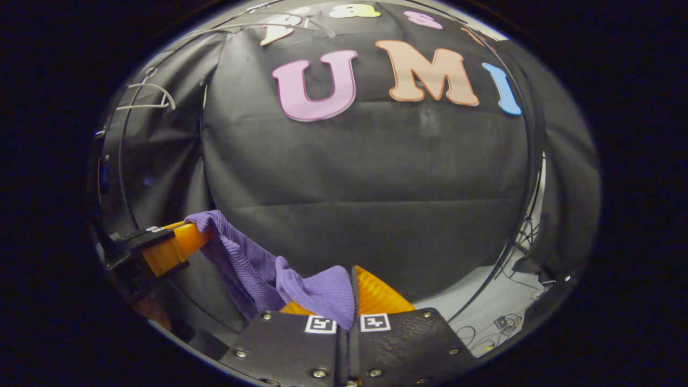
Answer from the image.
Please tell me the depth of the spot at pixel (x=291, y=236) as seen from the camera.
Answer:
58.5 cm.
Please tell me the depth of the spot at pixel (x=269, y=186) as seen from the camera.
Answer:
53.4 cm.
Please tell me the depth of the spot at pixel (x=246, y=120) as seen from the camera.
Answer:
46.5 cm.
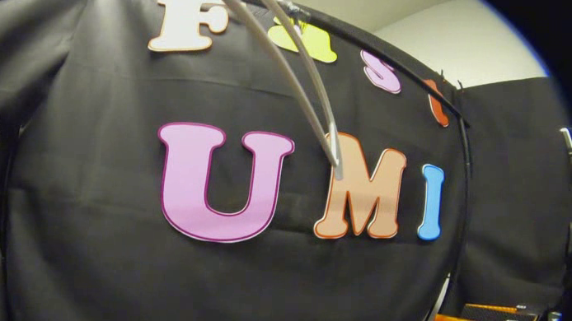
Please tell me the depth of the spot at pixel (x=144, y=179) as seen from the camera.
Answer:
45.9 cm.
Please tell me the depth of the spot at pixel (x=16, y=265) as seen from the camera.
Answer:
26.0 cm.
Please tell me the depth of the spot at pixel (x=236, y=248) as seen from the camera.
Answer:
50.6 cm.
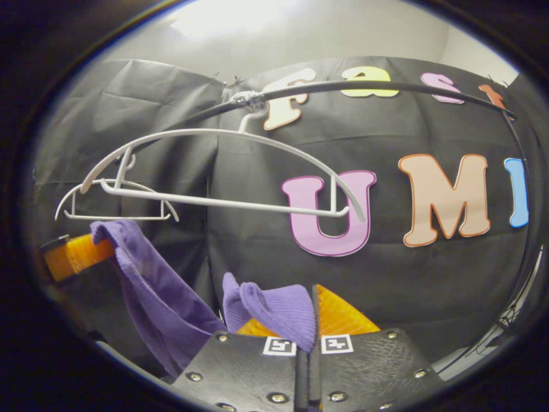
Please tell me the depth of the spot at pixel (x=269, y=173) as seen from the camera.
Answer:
66.5 cm.
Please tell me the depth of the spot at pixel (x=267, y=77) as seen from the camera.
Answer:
75.1 cm.
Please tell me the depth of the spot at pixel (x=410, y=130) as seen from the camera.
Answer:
42.2 cm.
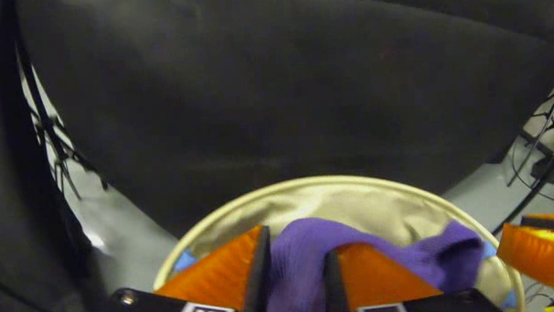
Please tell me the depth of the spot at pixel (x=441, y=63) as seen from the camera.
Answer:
43.8 cm.
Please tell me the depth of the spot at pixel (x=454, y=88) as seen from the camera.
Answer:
48.1 cm.
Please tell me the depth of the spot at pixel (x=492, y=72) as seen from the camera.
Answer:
45.5 cm.
